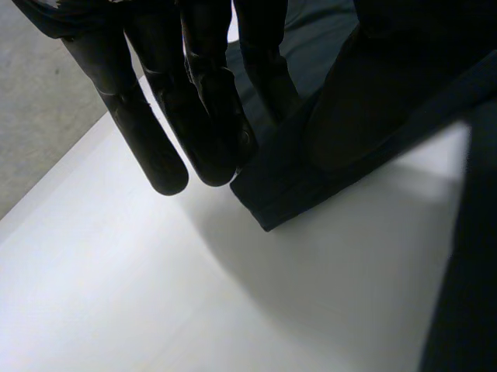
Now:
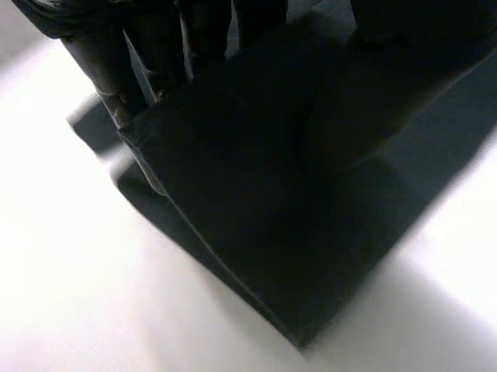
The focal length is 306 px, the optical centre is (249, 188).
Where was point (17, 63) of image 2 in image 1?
[90, 133]
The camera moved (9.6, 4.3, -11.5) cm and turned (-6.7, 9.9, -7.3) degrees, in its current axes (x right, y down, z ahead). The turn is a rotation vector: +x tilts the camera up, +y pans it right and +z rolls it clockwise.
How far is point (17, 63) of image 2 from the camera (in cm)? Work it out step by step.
In image 1: (90, 133)
Lens distortion: small
Without the rotation = (90, 133) rotated by (6.7, -9.9, 7.3) degrees = (21, 59)
Parallax in x = 21 - 17 = 4 px, too small to triangulate
Depth ≈ 57.0 cm
